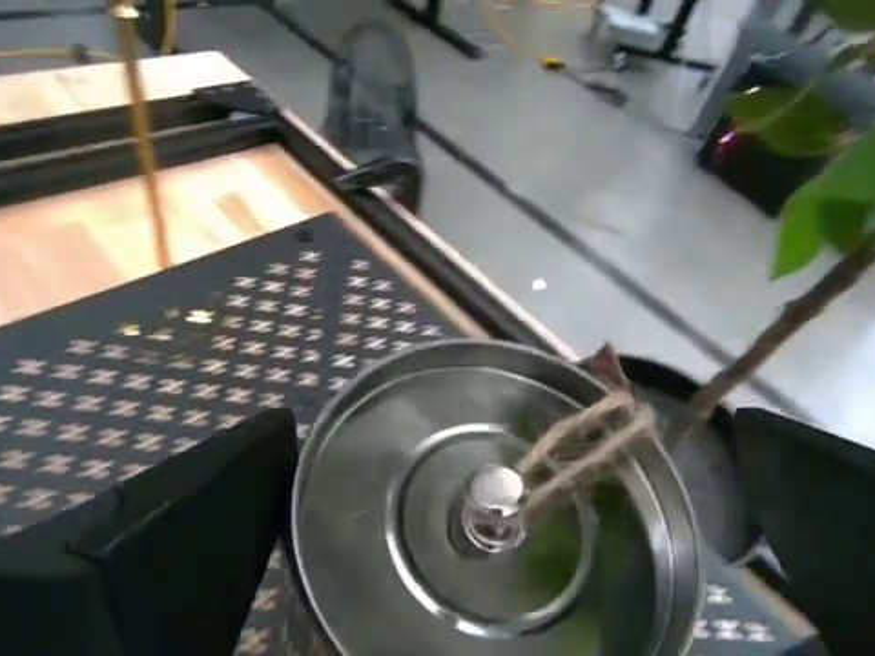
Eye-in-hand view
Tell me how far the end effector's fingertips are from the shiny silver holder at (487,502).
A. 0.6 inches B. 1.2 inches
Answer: A.
